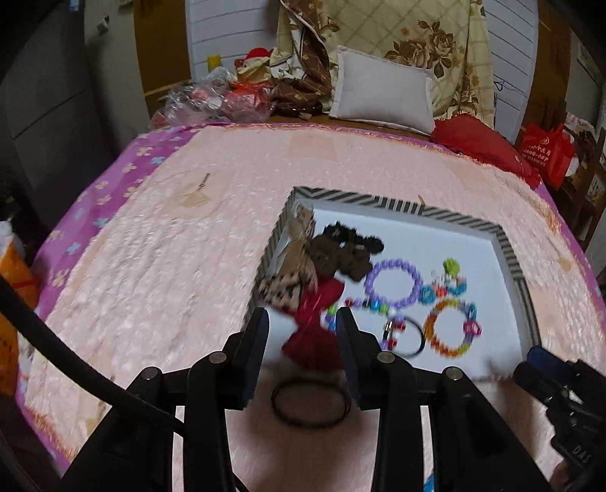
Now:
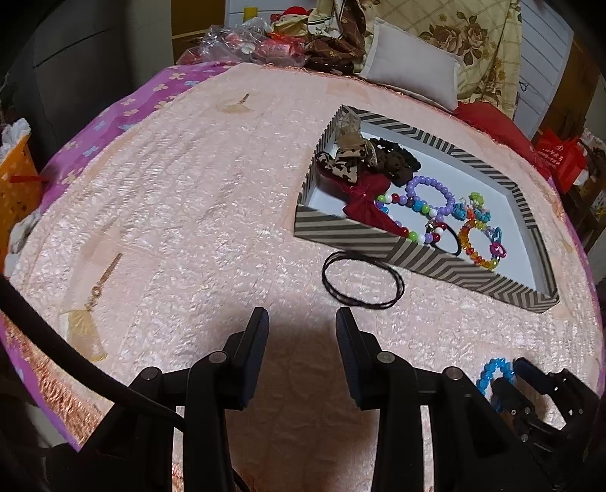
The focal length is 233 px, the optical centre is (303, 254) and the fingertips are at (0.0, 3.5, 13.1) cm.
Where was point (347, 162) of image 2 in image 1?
[288, 287]
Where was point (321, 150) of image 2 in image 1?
[268, 260]
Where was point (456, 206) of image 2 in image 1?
[422, 290]
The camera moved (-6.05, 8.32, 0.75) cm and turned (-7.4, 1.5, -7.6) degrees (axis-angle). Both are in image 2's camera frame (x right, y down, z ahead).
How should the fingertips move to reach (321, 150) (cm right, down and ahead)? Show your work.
In image 1: (268, 260)
Lens distortion: too large to triangulate
Estimated depth ≈ 22.6 cm
Right of the camera ≈ 1.9 cm
Down from the camera ≈ -10.9 cm
Offset = (right, down, depth) - fingertips = (1.9, -10.9, 22.6) - (0.0, 3.5, 13.1) = (1.9, -14.4, 9.5) cm
Between the fingers? no
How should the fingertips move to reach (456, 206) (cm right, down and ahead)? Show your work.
In image 1: (422, 290)
Lens distortion: too large to triangulate
Estimated depth ≈ 22.7 cm
Right of the camera ≈ 18.0 cm
Down from the camera ≈ -5.6 cm
Offset = (right, down, depth) - fingertips = (18.0, -5.6, 22.7) - (0.0, 3.5, 13.1) = (18.0, -9.1, 9.6) cm
Between the fingers? no
